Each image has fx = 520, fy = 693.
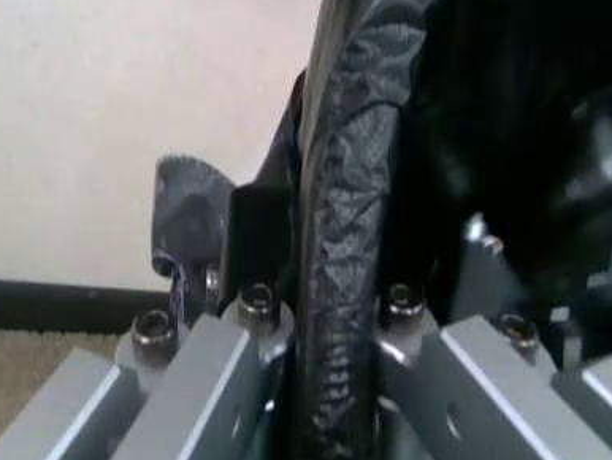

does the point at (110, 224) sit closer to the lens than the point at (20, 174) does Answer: no
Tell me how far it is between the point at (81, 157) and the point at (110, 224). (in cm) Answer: I'd say 7.0 cm.
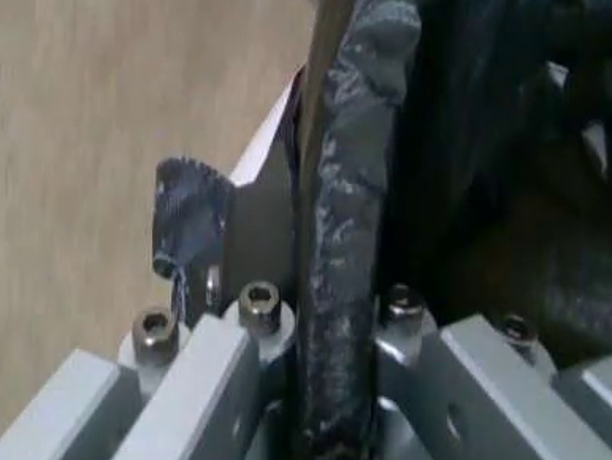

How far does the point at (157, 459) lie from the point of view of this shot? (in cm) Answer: That's 6.6 cm.
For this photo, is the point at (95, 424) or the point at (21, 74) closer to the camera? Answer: Pretty sure it's the point at (95, 424).
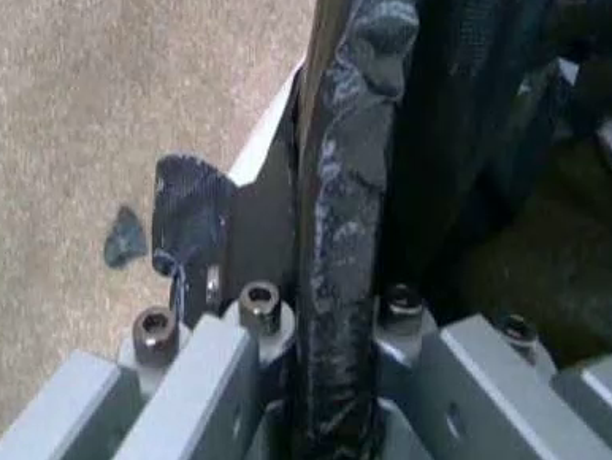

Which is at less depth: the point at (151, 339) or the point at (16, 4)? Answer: Going with the point at (151, 339).
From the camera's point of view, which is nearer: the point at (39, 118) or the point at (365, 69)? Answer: Should be the point at (365, 69).
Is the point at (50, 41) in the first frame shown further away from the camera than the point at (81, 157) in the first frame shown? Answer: no
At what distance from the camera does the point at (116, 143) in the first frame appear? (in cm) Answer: That's 42.7 cm.
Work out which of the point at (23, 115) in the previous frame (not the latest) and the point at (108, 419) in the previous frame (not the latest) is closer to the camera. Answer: It looks like the point at (108, 419) in the previous frame (not the latest) is nearer.
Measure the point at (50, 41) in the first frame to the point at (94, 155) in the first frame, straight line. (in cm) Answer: I'd say 9.1 cm.
